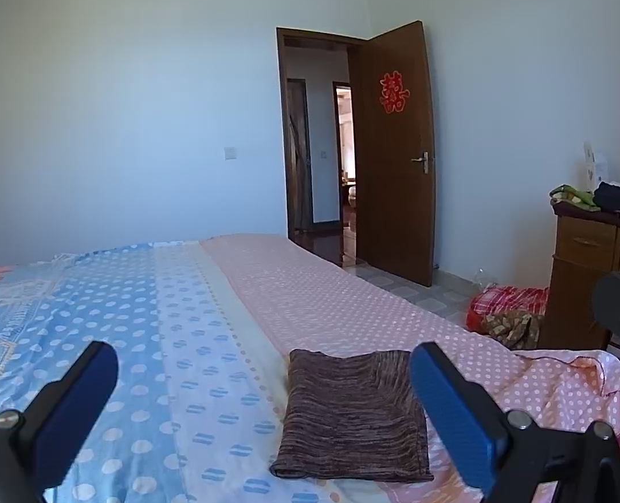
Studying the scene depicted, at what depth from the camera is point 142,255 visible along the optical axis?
4.653ft

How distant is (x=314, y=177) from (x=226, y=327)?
407.7 centimetres

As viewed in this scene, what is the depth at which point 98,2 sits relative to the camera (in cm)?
175.3

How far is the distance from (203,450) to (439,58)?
2737 millimetres

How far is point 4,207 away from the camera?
5.797 ft

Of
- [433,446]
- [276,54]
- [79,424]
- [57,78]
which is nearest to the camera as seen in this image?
[79,424]

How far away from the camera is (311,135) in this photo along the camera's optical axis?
14.822ft

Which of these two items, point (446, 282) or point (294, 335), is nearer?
point (294, 335)

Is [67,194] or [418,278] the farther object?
[418,278]

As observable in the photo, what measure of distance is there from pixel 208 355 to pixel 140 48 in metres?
2.38

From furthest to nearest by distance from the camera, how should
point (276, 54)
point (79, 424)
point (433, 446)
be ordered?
1. point (276, 54)
2. point (433, 446)
3. point (79, 424)

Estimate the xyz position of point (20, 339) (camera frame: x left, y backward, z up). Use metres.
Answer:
(0.693, -0.621, -0.224)

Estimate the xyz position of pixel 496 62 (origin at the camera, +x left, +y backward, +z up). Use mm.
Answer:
(-1250, -1802, 1186)

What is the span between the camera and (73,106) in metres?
1.88

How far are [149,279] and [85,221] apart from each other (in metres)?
1.46

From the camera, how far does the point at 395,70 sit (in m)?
2.53

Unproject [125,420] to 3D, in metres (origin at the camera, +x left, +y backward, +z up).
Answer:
(0.267, -0.431, -0.258)

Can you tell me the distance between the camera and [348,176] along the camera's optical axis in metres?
5.10

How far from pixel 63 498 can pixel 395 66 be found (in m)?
3.04

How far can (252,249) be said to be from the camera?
1.47 meters

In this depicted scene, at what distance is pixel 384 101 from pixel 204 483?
9.681 ft

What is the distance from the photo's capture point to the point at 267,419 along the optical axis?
1.537ft

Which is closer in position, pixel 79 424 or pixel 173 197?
pixel 79 424
